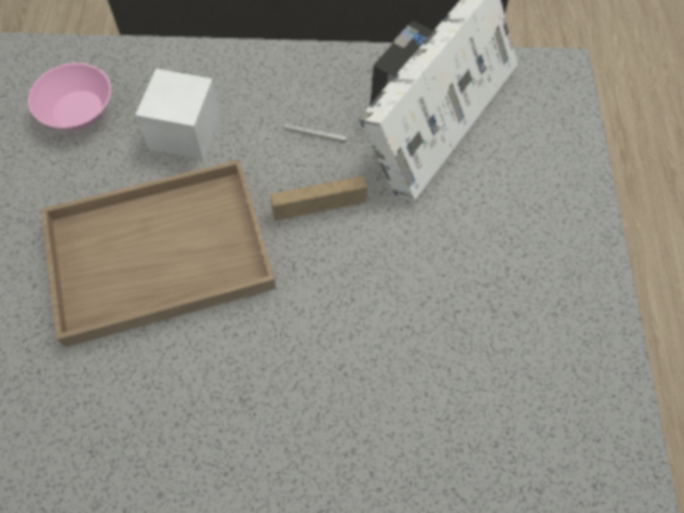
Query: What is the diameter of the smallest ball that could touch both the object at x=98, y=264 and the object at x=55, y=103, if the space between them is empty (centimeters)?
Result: 7.0
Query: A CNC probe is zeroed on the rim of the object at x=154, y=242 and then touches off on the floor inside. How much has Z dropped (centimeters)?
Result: 1.5
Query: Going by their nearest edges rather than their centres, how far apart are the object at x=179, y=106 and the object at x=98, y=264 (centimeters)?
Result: 2.2
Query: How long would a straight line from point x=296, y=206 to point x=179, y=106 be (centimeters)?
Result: 12.7
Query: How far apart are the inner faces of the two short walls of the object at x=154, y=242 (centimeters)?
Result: 15.6
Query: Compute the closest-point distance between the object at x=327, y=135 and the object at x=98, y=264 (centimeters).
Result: 5.4
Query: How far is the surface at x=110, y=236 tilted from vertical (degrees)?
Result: 90
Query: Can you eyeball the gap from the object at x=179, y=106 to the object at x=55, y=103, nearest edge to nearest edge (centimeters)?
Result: 4.1
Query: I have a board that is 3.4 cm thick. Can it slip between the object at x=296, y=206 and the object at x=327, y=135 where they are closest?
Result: Yes
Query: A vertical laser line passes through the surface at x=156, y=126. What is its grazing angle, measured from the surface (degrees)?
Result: 1
